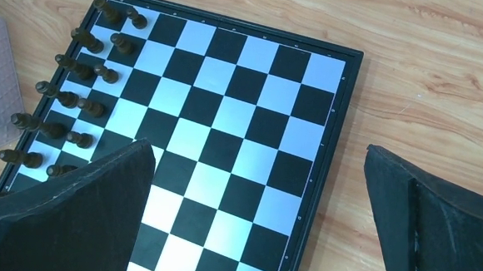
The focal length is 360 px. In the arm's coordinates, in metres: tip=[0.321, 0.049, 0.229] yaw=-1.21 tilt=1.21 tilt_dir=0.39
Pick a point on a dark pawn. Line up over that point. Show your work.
Dark pawn: pixel (110, 76)
Going straight down, the gripper lands at: (284, 193)
Offset right in the picture ≈ -0.182 m
Offset up in the picture ≈ 0.121 m
Picture right, in the arm's axes = (cos(yaw), sin(yaw)) = (cos(-1.21), sin(-1.21)) = (0.353, -0.936)
Picture up, in the arm's axes = (-sin(yaw), cos(yaw)) = (0.936, 0.353)
Move = offset right × picture right + offset up × picture up = -0.182 × (0.353, -0.936) + 0.121 × (0.936, 0.353) = (0.049, 0.213) m
Target = tip + move = (0.321, 0.049) + (0.049, 0.213) = (0.370, 0.262) m
Length of the move = √(0.049² + 0.213²) = 0.219 m
Lined up before moving (within 0.02 m)? 0.219 ≥ 0.02, so no
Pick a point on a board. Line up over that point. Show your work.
Board: pixel (230, 91)
Going straight down, the gripper lands at: (284, 193)
Offset right in the picture ≈ -0.055 m
Offset up in the picture ≈ 0.102 m
Picture right, in the arm's axes = (cos(yaw), sin(yaw)) = (cos(-1.21), sin(-1.21)) = (0.353, -0.936)
Picture up, in the arm's axes = (-sin(yaw), cos(yaw)) = (0.936, 0.353)
Move = offset right × picture right + offset up × picture up = -0.055 × (0.353, -0.936) + 0.102 × (0.936, 0.353) = (0.076, 0.087) m
Target = tip + move = (0.321, 0.049) + (0.076, 0.087) = (0.397, 0.136) m
Length of the move = √(0.076² + 0.087²) = 0.116 m
Lined up before moving (within 0.02 m)? 0.116 ≥ 0.02, so no
